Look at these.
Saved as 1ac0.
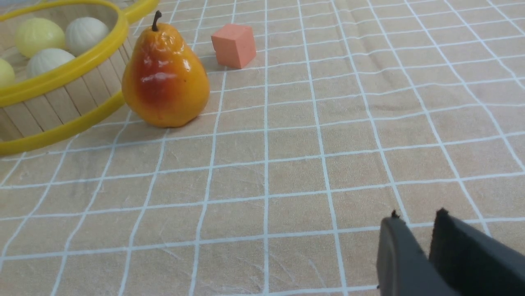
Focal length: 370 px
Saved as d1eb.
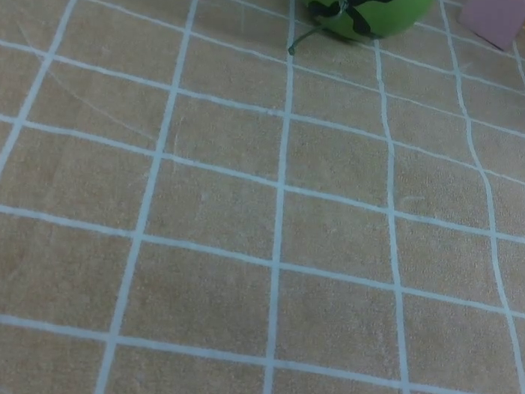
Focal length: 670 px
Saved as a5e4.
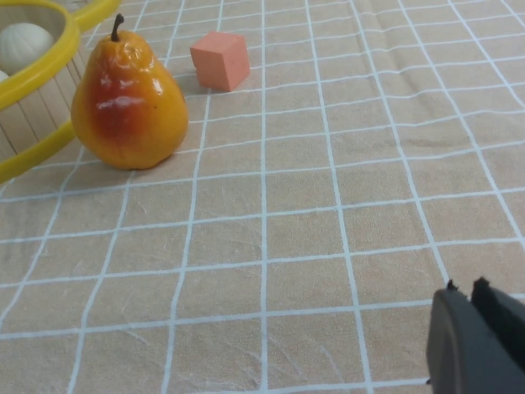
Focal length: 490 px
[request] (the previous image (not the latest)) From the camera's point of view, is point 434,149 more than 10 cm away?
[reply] yes
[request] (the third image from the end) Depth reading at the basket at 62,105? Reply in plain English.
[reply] About 36.1 cm.
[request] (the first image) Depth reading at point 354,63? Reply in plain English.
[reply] 41.8 cm, roughly.
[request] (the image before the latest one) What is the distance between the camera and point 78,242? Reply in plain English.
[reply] The camera is 23.9 cm from point 78,242.
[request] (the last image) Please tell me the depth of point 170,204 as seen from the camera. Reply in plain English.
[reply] It's roughly 33.6 cm from the lens.
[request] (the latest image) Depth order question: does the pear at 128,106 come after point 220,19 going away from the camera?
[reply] no
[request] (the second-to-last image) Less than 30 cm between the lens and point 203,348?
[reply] yes
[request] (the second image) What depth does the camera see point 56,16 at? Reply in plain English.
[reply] The depth is 31.3 cm.
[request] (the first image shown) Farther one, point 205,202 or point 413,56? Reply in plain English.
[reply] I think point 413,56.
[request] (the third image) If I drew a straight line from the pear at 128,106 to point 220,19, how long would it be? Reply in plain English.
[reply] Around 28.4 cm.
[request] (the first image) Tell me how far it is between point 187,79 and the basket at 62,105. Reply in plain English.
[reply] Close to 13.1 cm.
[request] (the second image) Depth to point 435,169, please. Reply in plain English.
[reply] That's 32.6 cm.
